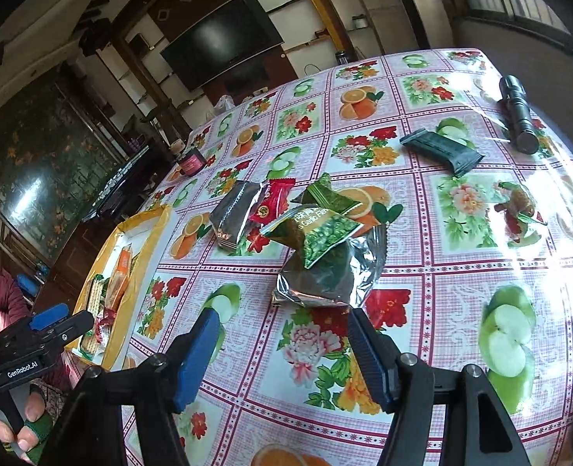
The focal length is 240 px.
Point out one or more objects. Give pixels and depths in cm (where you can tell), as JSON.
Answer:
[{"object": "black torch", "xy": [519, 114]}, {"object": "silver pouch", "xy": [317, 281], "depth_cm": 16.2}, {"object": "red sachet", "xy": [270, 203], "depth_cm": 26.4}, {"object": "black packet", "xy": [441, 149], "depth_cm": 20.8}, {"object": "fruit-print tablecloth", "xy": [480, 258], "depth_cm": 13.3}]

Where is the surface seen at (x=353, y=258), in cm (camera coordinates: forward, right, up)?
(15.9, 4.6, -1.7)

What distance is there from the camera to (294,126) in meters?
0.400

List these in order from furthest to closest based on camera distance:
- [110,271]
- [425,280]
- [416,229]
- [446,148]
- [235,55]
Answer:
[235,55] > [110,271] > [446,148] > [416,229] > [425,280]

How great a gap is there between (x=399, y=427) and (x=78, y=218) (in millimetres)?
3337

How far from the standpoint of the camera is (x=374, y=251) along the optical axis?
0.156 m

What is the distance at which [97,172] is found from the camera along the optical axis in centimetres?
239.9

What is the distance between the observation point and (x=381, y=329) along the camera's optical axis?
0.142 metres

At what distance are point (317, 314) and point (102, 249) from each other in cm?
45.8

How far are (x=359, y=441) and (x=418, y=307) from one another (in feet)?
0.314

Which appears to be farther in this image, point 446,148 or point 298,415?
point 446,148

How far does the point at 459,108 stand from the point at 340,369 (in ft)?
1.141

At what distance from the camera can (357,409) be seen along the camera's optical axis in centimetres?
11.2

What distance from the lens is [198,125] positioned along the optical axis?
8.862ft

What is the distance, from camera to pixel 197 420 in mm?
142

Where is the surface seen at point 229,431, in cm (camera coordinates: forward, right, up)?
(12.9, -4.2, -14.6)

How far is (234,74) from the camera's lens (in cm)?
211.1

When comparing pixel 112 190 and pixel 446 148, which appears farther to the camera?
pixel 112 190
